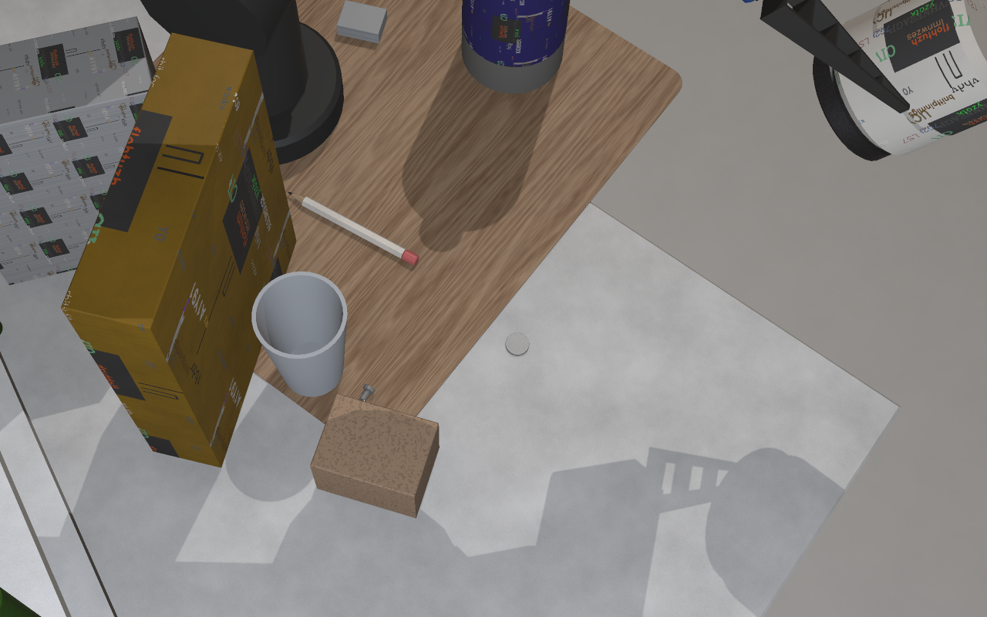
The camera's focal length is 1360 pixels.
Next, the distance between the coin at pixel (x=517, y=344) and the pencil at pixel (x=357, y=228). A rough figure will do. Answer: I get 160 mm.
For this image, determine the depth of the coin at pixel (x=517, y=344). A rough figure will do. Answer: The depth is 1071 mm.
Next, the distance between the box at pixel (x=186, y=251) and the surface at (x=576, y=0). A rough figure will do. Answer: approx 1415 mm
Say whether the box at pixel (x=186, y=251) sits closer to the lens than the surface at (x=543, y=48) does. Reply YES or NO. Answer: YES.
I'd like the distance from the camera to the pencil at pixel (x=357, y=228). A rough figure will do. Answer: The pencil at pixel (x=357, y=228) sits about 1099 mm away.
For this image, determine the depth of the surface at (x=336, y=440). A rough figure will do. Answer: 973 mm, roughly.
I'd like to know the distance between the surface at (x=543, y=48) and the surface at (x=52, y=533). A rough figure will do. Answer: Just about 534 mm.
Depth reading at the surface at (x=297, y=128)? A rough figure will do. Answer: It's roughly 1104 mm from the lens.
